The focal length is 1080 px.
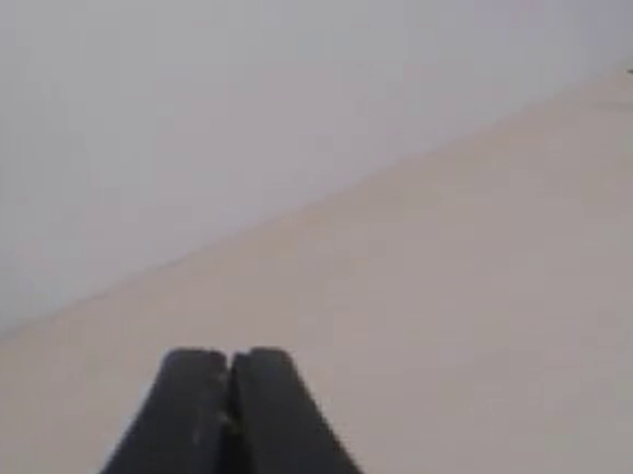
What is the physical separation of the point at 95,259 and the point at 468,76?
256mm

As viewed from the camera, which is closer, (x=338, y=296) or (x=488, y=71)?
(x=338, y=296)

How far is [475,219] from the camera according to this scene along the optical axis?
0.60m

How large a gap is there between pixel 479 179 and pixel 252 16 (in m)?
0.16

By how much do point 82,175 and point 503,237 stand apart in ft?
0.81

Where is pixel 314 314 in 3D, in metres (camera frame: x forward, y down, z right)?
(0.581, 0.040, -0.001)

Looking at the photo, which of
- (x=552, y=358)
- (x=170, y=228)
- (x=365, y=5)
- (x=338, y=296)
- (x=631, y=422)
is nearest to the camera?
(x=631, y=422)

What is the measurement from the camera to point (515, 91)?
68.6 cm

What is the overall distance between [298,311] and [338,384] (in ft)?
0.25

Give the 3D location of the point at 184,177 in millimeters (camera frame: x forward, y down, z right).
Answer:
(656, -36, -80)

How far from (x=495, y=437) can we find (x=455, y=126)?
0.28 metres

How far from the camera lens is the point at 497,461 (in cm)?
44.2

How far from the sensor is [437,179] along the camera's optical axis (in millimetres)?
661

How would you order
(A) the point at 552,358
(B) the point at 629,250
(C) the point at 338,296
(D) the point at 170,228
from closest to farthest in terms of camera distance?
1. (A) the point at 552,358
2. (B) the point at 629,250
3. (C) the point at 338,296
4. (D) the point at 170,228

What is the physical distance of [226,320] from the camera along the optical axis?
1.992ft

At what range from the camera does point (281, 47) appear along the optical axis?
629 millimetres

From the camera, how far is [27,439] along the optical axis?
0.58m

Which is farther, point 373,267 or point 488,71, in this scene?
point 488,71

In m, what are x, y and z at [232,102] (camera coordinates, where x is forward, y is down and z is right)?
(0.639, -0.080, -0.049)

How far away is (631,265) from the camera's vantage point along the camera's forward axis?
51.8 cm

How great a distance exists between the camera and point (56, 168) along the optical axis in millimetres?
631

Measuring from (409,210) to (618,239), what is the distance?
13.5cm

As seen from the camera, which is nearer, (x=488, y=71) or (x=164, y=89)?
(x=164, y=89)
